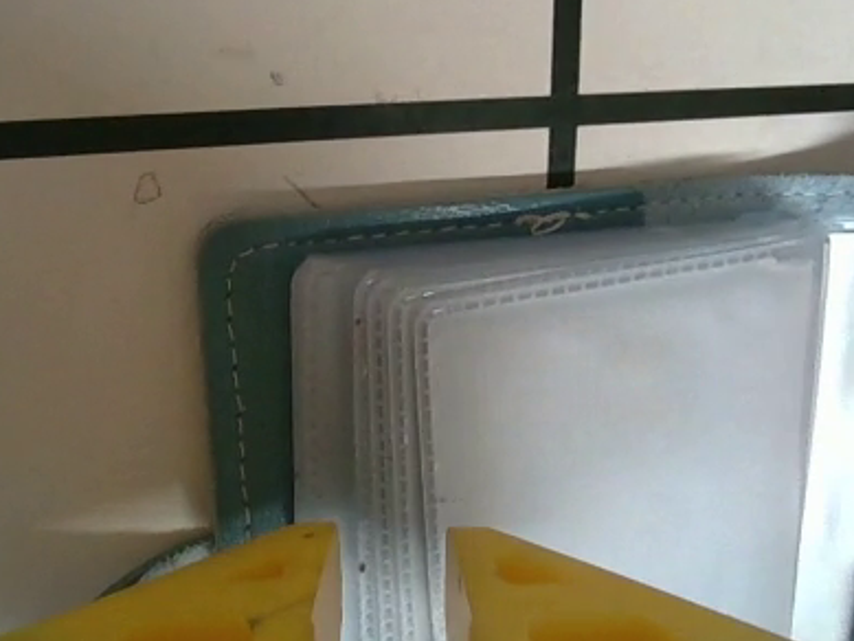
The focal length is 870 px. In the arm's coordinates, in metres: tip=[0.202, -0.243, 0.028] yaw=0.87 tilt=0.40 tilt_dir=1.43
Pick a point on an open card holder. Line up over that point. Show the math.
Open card holder: at (604, 422)
Spot straight below the gripper: (375, 539)
Gap right in the image: about 0.028 m
Gap up in the image: about 0.010 m
Image right, in the arm's axes = (cos(yaw), sin(yaw)) = (cos(0.87), sin(0.87)) = (0.645, 0.764)
Image up, in the arm's axes = (-sin(yaw), cos(yaw)) = (-0.764, 0.645)
Move = gap right * image right + gap up * image up = 0.028 * (0.645, 0.764) + 0.010 * (-0.764, 0.645) = (0.010, 0.028) m
Target = tip + move = (0.202, -0.243) + (0.010, 0.028) = (0.212, -0.215) m
Length of the move = sqrt(0.010^2 + 0.028^2) = 0.030 m
Lined up before the move (within 0.02 m)? 0.030 >= 0.02, so no
